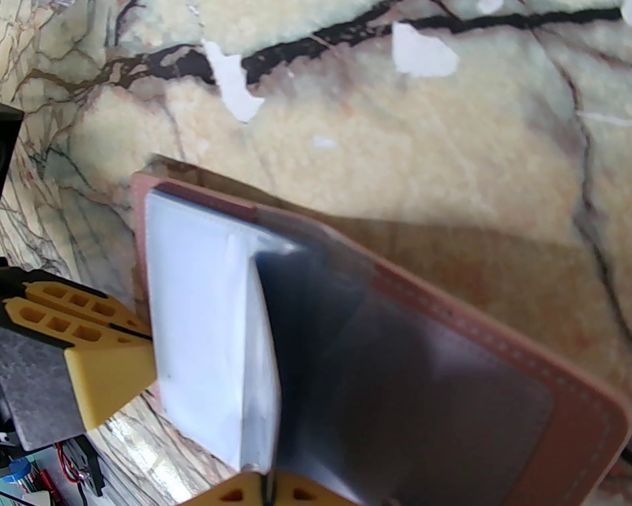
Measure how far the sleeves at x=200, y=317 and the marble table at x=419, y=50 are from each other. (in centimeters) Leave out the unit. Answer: 9.7
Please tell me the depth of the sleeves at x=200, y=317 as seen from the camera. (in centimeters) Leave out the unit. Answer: 13.3
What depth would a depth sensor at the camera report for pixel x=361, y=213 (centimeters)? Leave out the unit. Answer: 10.1
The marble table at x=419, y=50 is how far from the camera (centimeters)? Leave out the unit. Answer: 8.2
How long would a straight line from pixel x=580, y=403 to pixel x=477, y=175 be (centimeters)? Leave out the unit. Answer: 4.8
